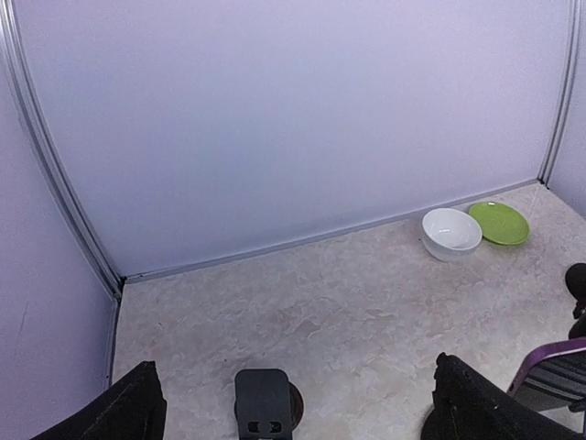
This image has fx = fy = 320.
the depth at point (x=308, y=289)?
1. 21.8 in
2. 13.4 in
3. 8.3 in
1
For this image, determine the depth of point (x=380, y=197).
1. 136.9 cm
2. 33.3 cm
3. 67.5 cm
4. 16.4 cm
3
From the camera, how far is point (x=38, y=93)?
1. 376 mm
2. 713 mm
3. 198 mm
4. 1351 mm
1
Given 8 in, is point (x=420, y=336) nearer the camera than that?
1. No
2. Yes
1
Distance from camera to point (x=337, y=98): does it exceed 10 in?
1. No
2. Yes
2
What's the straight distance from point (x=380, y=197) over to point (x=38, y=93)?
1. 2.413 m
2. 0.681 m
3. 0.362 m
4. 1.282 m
2
